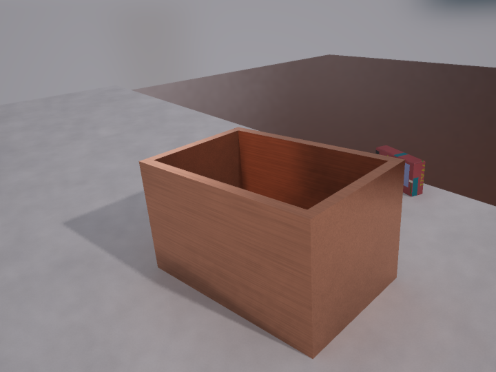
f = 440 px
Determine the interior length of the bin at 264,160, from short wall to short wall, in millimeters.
136
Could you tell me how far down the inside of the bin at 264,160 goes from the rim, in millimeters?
82
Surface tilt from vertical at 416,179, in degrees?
0
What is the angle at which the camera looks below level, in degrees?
23
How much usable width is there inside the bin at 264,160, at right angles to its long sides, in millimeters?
86
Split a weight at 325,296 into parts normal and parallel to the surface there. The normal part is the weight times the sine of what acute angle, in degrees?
0
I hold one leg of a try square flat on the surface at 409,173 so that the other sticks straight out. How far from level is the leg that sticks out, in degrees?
0
